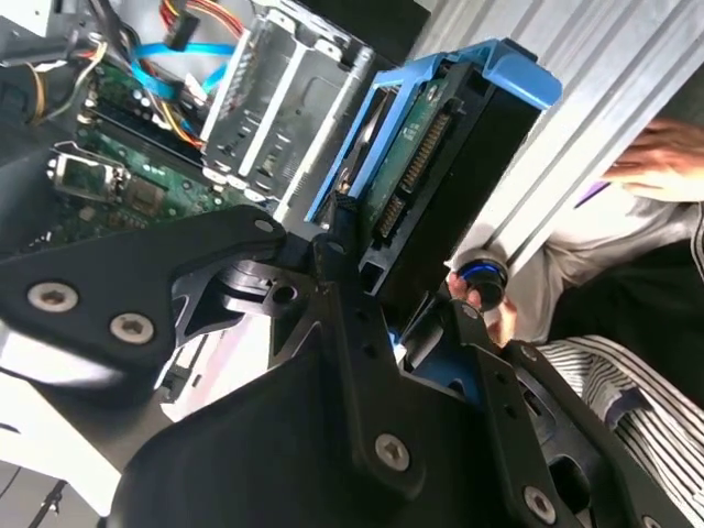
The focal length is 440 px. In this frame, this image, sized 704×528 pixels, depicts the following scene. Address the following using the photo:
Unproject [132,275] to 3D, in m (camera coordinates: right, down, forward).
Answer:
(-0.038, 0.002, 0.077)

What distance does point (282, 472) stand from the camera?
0.062 metres

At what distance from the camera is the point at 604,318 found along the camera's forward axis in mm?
771

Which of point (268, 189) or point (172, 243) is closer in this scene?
point (172, 243)

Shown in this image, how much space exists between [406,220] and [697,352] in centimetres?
76.6

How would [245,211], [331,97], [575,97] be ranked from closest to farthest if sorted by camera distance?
1. [245,211]
2. [331,97]
3. [575,97]

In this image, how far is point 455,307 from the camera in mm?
123

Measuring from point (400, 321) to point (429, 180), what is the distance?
0.132ft

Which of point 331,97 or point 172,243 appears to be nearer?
point 172,243

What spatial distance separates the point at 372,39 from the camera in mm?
274

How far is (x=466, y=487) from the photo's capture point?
0.071 m

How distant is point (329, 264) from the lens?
0.364 ft

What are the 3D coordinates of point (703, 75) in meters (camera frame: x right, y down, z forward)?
(0.429, -0.227, 0.523)

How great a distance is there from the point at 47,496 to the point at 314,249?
5.461ft

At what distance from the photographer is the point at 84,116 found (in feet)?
1.444

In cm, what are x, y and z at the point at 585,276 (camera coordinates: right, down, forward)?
(43.0, 2.6, 79.2)

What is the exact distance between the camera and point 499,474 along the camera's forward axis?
0.070 m

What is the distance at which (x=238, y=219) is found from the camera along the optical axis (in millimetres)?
107

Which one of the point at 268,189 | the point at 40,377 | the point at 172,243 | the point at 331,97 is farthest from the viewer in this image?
the point at 268,189

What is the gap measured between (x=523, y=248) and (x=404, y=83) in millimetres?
435

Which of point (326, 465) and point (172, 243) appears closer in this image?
point (326, 465)

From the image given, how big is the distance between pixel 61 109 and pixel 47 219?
14.0 centimetres

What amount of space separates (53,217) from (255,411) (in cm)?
56.4
